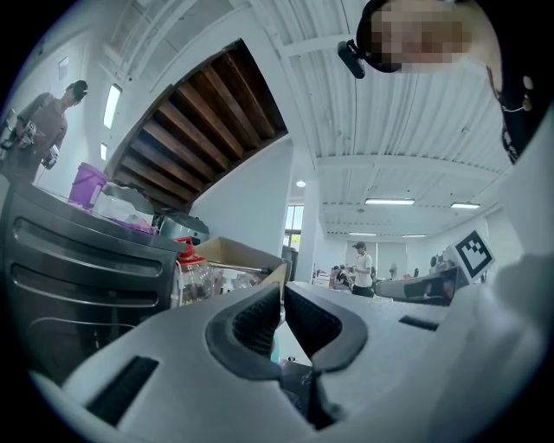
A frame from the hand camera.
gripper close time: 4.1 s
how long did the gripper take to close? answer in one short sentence the gripper took 4.1 s to close.
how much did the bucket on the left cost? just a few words can't tell from the photo
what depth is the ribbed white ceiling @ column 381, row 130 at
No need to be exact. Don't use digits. one hundred twenty-six centimetres
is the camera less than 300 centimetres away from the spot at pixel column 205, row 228 yes
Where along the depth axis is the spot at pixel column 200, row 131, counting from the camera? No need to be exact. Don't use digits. one hundred twenty-three centimetres
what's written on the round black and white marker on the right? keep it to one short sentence the black and white marker is actually square, with a blocky pattern rather than writing.
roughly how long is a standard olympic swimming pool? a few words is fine 50 metres long
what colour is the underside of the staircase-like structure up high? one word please brown
